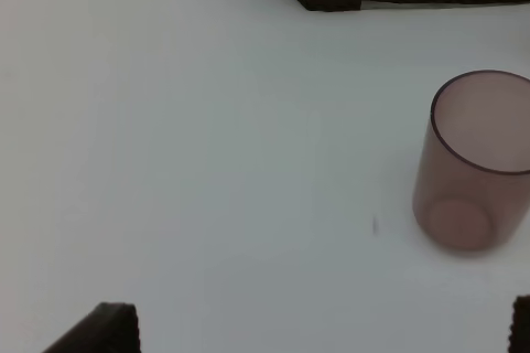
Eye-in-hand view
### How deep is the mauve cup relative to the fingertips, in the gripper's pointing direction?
24.8 cm

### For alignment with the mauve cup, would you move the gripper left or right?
right

